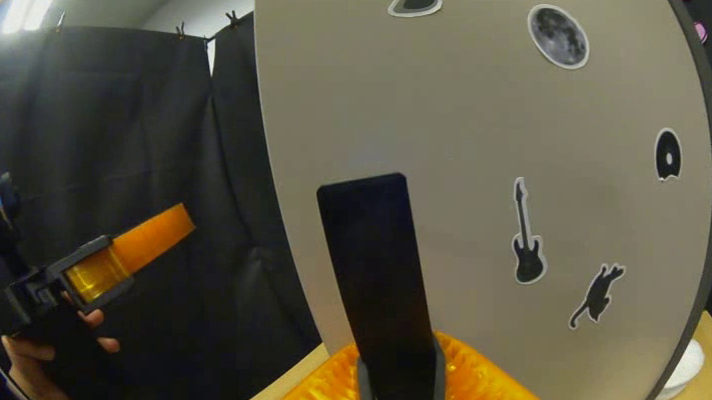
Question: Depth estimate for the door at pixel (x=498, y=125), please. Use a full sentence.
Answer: The estimated depth of the door at pixel (x=498, y=125) from the camera is 13.2 centimeters.

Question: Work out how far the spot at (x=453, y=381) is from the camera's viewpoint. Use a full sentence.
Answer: The camera sees the spot at (x=453, y=381) at a depth of 9.7 centimeters.

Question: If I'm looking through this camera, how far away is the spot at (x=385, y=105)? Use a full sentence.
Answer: Looking through the camera, the spot at (x=385, y=105) is about 13.6 centimeters away.

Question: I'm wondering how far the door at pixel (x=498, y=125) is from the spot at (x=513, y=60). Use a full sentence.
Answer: distance from the spot at (x=513, y=60) to the door at pixel (x=498, y=125) is roughly 3.9 centimeters

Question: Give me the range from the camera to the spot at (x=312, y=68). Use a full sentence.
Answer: The depth at the spot at (x=312, y=68) is 13.4 centimeters.

